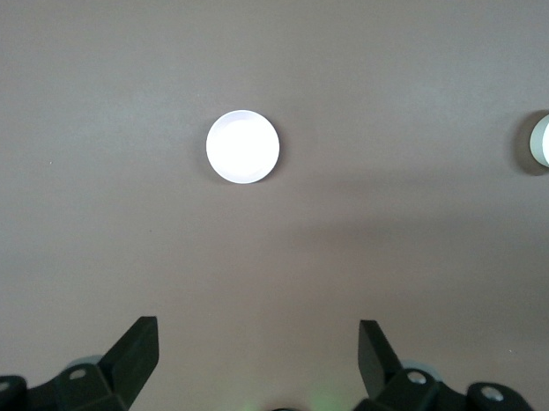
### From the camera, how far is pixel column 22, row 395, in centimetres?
9.9 cm.

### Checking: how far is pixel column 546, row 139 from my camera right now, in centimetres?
57.7 cm.

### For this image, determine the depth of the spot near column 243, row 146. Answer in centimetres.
59.5 cm.

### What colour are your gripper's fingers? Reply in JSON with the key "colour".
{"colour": "black"}

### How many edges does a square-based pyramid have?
Eight edges

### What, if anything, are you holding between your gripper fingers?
I'm not holding anything between my gripper fingers.

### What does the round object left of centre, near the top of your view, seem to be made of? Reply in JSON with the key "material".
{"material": "plastic"}

